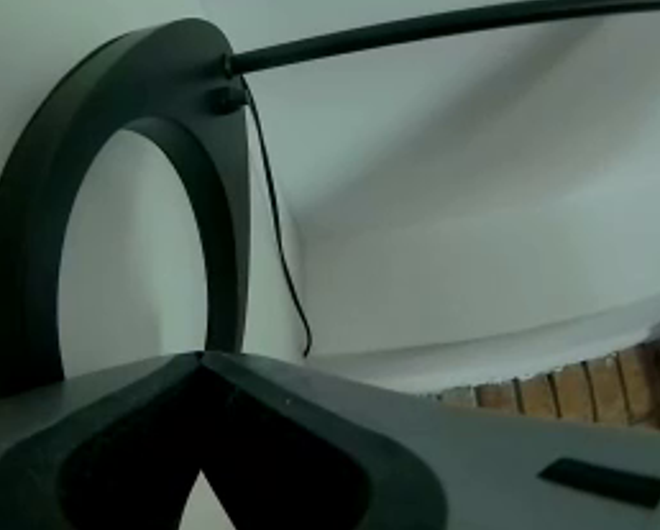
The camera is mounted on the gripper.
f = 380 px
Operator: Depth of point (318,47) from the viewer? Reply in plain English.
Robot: The depth is 0.155 m.
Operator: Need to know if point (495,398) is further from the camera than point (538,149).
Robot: Yes.
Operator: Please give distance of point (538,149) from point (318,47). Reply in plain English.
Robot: Estimated: 0.319 m.
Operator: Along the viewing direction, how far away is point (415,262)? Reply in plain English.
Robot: 0.460 m or so.
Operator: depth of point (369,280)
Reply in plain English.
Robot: Looks like 0.455 m.
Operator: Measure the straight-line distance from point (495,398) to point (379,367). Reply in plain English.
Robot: 0.227 m or so.
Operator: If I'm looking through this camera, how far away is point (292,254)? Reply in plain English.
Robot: It's 0.415 m away.
